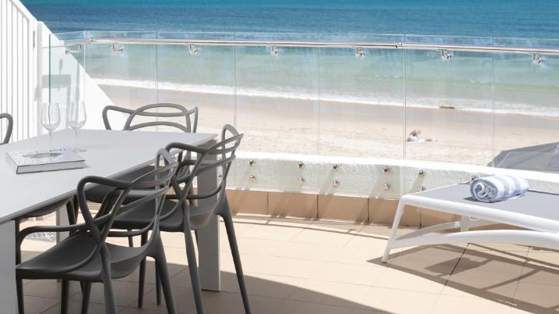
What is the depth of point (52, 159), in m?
3.12
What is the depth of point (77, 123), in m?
3.41
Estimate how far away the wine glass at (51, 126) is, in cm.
332.8
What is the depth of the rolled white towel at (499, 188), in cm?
413.3
